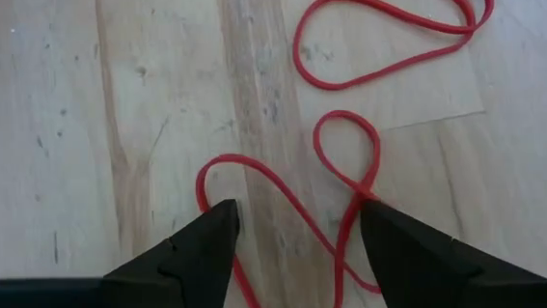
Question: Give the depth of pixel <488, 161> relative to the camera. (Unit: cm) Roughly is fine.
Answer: 8 centimetres

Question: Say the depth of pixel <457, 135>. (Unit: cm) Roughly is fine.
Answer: 8 centimetres

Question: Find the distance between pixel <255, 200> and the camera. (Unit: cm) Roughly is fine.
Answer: 8 centimetres

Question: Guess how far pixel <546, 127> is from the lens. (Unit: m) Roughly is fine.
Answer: 0.09 metres

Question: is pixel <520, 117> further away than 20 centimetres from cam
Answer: No

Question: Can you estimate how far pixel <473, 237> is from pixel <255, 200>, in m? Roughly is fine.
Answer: 0.06 metres

